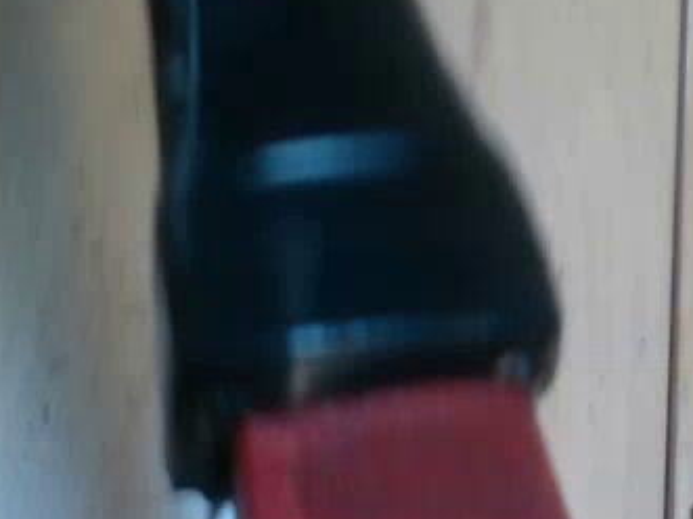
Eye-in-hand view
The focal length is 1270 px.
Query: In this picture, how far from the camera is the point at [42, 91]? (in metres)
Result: 0.276
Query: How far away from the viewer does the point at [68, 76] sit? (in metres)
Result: 0.278
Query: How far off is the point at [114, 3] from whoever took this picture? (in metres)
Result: 0.287
